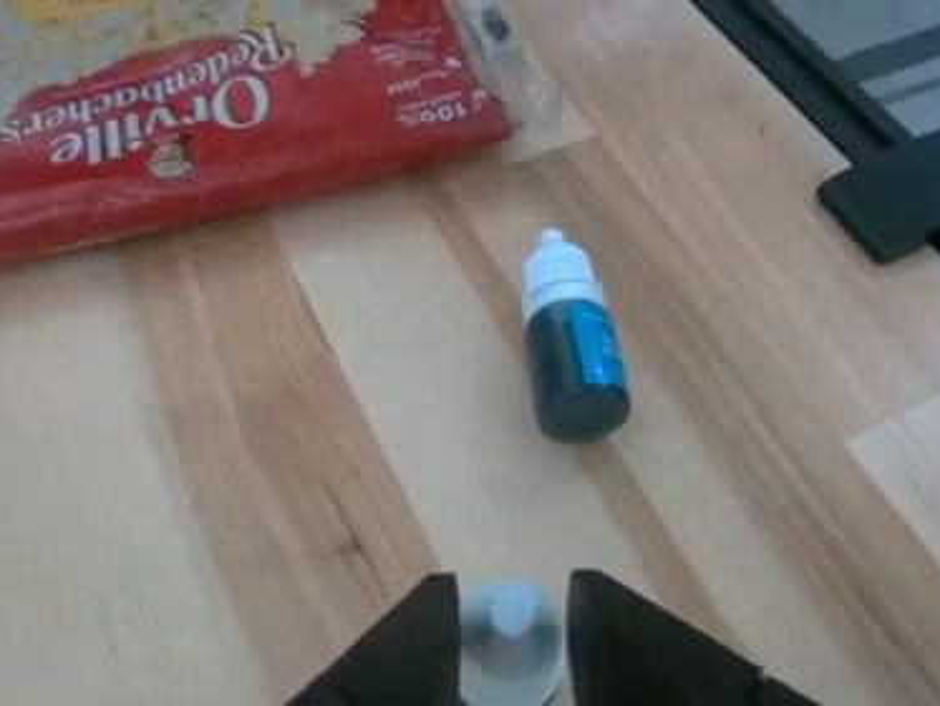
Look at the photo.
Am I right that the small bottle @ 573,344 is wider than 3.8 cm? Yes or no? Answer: no
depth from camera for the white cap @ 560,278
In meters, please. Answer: 0.174
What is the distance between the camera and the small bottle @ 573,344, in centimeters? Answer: 16.3
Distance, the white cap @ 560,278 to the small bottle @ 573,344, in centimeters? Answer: 1.9
